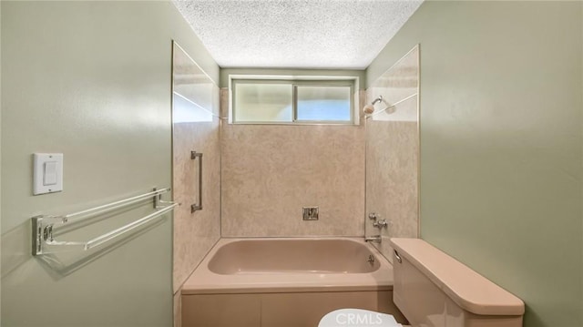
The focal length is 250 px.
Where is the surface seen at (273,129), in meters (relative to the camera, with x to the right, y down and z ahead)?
(-0.19, -0.36, 2.65)

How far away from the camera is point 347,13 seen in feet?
5.33

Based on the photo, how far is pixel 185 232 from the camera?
1.72m

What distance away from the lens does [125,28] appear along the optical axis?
1061 millimetres

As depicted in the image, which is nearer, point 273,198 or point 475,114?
point 475,114

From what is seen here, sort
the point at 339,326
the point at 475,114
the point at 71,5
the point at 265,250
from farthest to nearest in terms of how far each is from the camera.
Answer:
1. the point at 265,250
2. the point at 339,326
3. the point at 475,114
4. the point at 71,5

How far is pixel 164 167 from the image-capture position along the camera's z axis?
4.57 feet

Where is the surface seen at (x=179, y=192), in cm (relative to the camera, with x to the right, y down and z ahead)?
(-72, 19, 160)

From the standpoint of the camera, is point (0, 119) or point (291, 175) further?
point (291, 175)

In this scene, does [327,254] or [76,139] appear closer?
[76,139]

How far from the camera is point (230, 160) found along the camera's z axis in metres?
2.64

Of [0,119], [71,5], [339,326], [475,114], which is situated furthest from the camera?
[339,326]

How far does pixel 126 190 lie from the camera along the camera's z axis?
106cm

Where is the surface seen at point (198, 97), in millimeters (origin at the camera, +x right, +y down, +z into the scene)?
(-733, -522, 1931)

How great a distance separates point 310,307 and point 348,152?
1.57 metres

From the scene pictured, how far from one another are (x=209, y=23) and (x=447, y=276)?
2.05 metres

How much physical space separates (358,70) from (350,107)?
394mm

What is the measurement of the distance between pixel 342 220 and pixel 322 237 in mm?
291

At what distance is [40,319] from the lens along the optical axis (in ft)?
2.32

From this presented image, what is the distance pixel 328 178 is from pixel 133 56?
6.65 ft

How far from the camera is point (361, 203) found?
8.80ft

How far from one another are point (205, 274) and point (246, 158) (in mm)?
1219

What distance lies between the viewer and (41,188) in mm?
688
